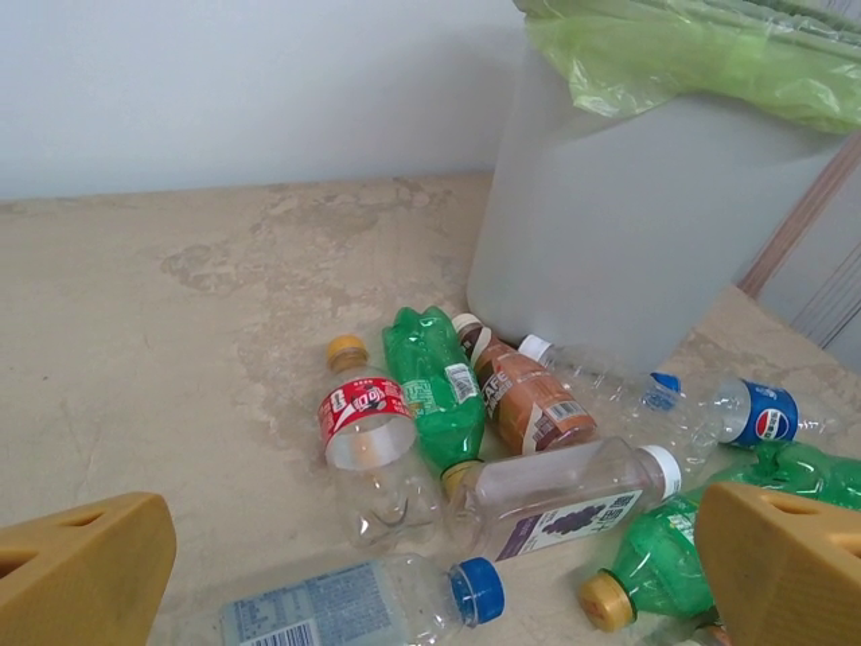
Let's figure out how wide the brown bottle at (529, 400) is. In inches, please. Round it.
2 in wide.

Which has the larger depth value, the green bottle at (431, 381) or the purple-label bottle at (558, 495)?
The more distant is the green bottle.

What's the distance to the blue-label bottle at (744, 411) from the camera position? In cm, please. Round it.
Roughly 42 cm from the viewpoint.

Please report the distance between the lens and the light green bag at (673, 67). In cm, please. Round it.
Around 29 cm.

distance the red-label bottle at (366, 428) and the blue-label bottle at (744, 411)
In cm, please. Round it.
The distance is about 31 cm.

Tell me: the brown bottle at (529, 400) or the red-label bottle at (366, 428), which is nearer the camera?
The red-label bottle sits closer.

